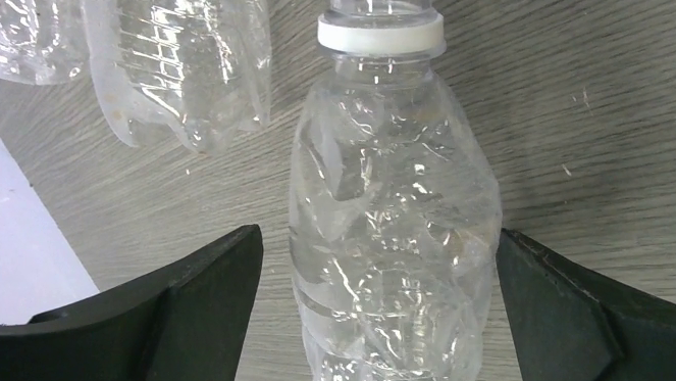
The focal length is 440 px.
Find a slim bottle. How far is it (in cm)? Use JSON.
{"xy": [396, 211], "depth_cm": 11.1}
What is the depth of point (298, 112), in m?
0.182
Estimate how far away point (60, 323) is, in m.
0.071
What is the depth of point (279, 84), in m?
0.181
